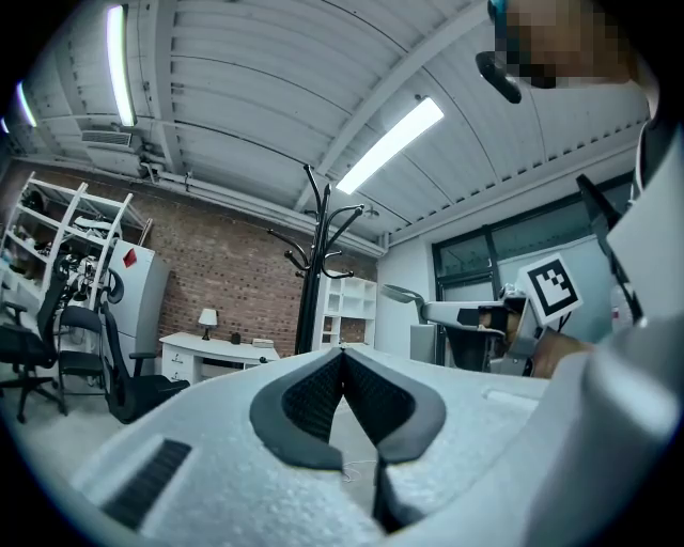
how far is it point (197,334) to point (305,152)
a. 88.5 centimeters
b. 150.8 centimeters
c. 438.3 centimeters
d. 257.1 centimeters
d
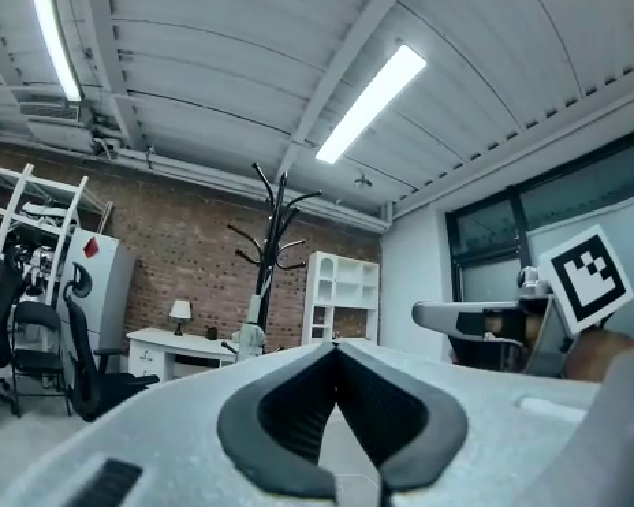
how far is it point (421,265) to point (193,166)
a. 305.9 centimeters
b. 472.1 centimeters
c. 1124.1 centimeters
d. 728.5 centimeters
a
